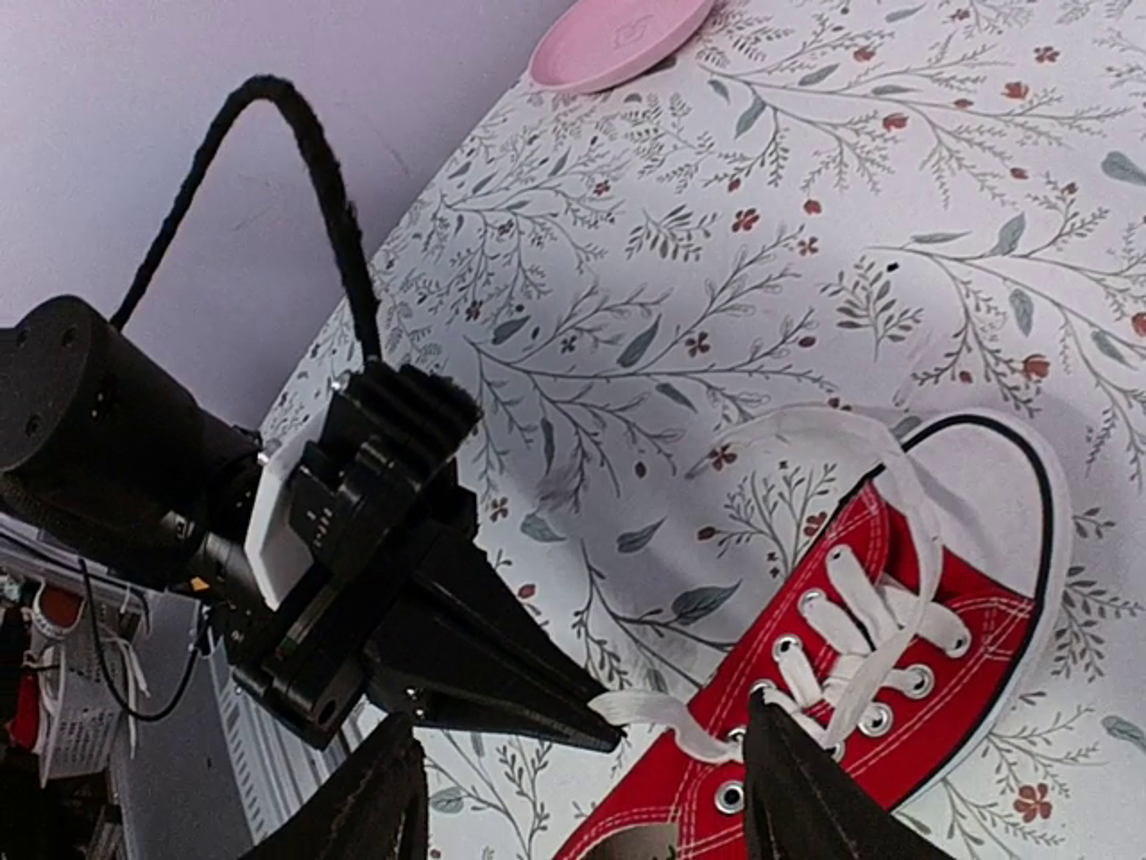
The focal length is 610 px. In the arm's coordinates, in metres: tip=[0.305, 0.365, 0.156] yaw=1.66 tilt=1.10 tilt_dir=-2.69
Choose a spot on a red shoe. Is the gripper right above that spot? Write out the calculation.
Red shoe: pixel (908, 626)
Spot straight below the gripper: (808, 731)
Gap right in the image ≈ 0.047 m
Gap up in the image ≈ 0.024 m
Image right, in the arm's axes = (cos(yaw), sin(yaw)) = (cos(1.66), sin(1.66)) = (-0.089, 0.996)
Image up, in the arm's axes = (-sin(yaw), cos(yaw)) = (-0.996, -0.089)
Move = gap right × image right + gap up × image up = 0.047 × (-0.089, 0.996) + 0.024 × (-0.996, -0.089) = (-0.028, 0.045) m
Goal = tip + move = (0.305, 0.365) + (-0.028, 0.045) = (0.277, 0.410) m
Length of the move = √((-0.028)² + 0.045²) = 0.053 m
Lined up (within 0.02 m)? 0.053 ≥ 0.02, so no
